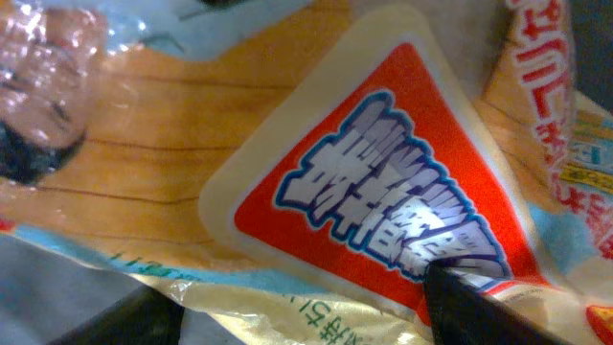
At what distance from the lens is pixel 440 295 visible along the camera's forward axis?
8.2 centimetres

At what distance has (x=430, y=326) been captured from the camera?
3.49 inches

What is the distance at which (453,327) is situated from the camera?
75 millimetres

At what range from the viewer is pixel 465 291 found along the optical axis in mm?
76

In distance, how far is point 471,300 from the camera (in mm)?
72

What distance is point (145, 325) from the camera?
0.07 m
